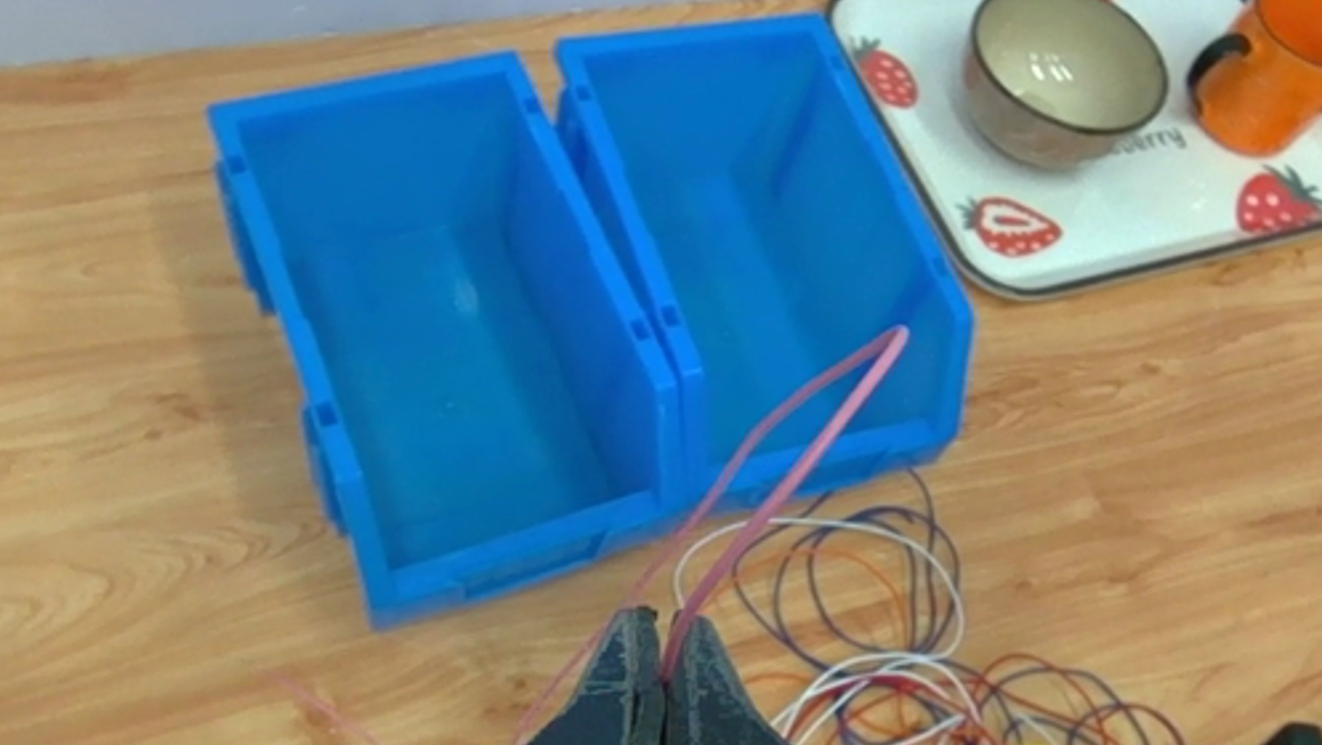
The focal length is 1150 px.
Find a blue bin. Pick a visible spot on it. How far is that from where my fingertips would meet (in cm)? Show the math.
Where the fingertips would meet: pixel (664, 639), depth ~ 14.9 cm
Blue bin: pixel (421, 248), depth ~ 63.6 cm
Forward = object depth - fingertip depth = 63.6 - 14.9 = 48.7 cm
Right of the fingertips ~ -13.8 cm
Down from the fingertips ~ -15.6 cm
Total distance = sqrt(forward**2 + right**2 + down**2) = sqrt(48.7**2 + (-13.8)**2 + (-15.6)**2) = 53.0 cm
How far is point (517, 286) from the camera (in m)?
0.636
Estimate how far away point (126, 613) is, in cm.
52.7
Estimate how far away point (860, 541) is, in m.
0.614
